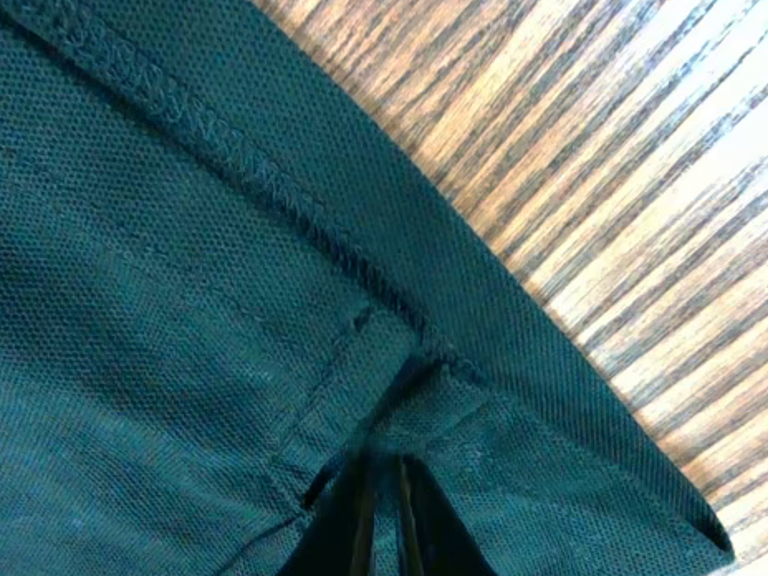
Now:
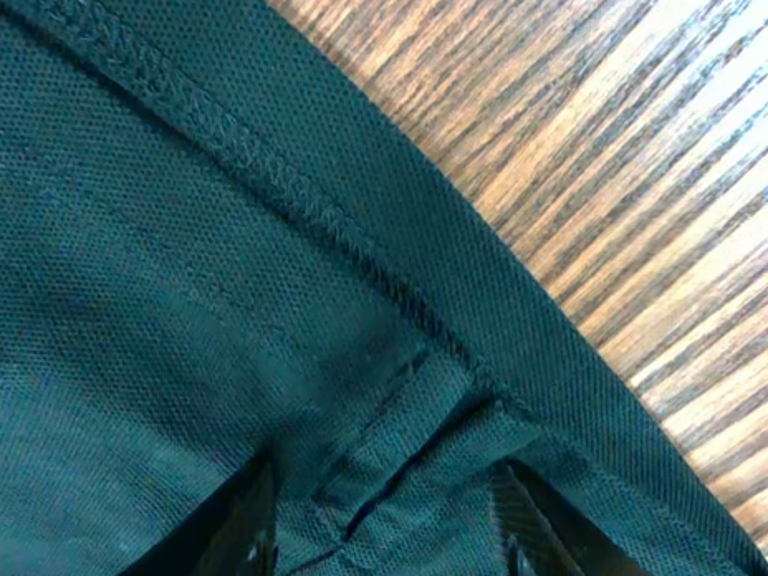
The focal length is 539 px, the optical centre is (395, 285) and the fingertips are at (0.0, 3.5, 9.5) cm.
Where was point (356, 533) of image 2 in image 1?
[317, 502]
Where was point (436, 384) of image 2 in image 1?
[380, 343]
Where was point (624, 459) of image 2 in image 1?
[574, 419]
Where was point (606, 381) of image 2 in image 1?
[552, 339]
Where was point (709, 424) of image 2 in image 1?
[658, 380]
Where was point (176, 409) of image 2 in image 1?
[118, 377]
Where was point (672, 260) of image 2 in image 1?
[615, 212]
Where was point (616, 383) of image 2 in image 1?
[562, 341]
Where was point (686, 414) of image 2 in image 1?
[634, 370]
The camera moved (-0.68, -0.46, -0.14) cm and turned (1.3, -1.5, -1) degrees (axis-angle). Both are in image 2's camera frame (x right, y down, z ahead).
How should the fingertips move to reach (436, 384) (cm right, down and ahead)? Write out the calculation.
In image 1: (380, 343)
Lens distortion: small
Without the rotation = (380, 343) rotated by (-1.3, 1.5, 1) degrees = (393, 355)
Disparity in x = 393 - 436 = -43 px
Pixels from centre = 393 - 395 = -2 px
Depth = (focal length * move right - pixels from centre * move ahead) / disparity = (539 * (-0.68) - (-2) * (-0.14)) / (-43) = (-366.52 - 0.28) / (-43) = -366.8 / (-43) = 8.5 cm
Right of the camera = (x - centre x) * depth / focal length = (436 - 395) * 8.5 / 539 = 0.6 cm
Down from the camera = (y - centre y) * depth / focal length = (384 - 285) * 8.5 / 539 = 1.6 cm
Offset = (right, down, depth) - fingertips = (0.6, 1.6, 8.5) - (0.0, 3.5, 9.5) = (0.6, -1.9, -1.0) cm
Is that point where the fingertips would close? no
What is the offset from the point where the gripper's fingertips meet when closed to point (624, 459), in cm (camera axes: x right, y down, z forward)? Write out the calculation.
In image 1: (574, 419)
Lens distortion: small
Without the rotation = (574, 419) rotated by (-1.3, 1.5, 1) degrees = (588, 437)
Disparity in x = 588 - 624 = -36 px
Pixels from centre = 588 - 395 = 193 px
Depth = (focal length * move right - pixels from centre * move ahead) / disparity = (539 * (-0.68) - 193 * (-0.14)) / (-36) = (-366.52 - (-27.02)) / (-36) = -339.5 / (-36) = 9.4 cm
Right of the camera = (x - centre x) * depth / focal length = (624 - 395) * 9.4 / 539 = 4.0 cm
Down from the camera = (y - centre y) * depth / focal length = (459 - 285) * 9.4 / 539 = 3.0 cm
Offset = (right, down, depth) - fingertips = (4.0, 3.0, 9.4) - (0.0, 3.5, 9.5) = (4.0, -0.5, -0.1) cm
Is that point where the fingertips would close? maybe
